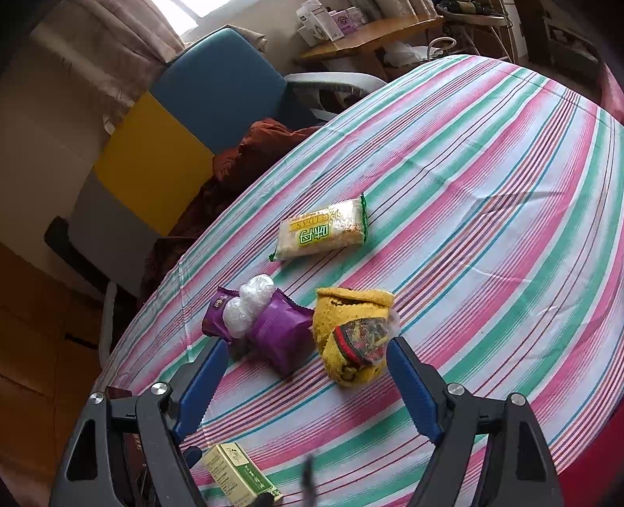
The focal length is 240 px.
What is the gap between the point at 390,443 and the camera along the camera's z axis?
0.123 m

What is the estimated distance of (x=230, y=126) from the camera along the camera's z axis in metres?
0.730

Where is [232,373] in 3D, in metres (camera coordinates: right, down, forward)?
(-0.084, 0.125, 0.222)

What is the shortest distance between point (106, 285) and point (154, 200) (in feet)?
1.917

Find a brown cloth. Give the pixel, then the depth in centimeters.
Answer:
(249, 154), 41.3 centimeters

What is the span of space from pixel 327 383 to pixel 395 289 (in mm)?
94

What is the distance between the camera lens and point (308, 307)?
8.69 inches

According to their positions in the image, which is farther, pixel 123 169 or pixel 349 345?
pixel 123 169

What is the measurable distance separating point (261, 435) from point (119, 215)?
971 mm

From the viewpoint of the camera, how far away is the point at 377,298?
155 mm

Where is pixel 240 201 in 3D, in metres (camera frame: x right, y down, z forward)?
(-0.117, -0.088, 0.382)

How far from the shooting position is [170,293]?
0.370 m

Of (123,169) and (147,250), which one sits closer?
(123,169)

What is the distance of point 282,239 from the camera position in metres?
0.258

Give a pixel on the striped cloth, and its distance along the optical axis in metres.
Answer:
(489, 186), 0.179 metres

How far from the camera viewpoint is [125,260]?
2.710 feet

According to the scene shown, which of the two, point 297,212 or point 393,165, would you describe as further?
point 297,212

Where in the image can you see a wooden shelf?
[371, 36]

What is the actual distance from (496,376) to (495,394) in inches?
0.49

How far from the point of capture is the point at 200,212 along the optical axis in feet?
2.302
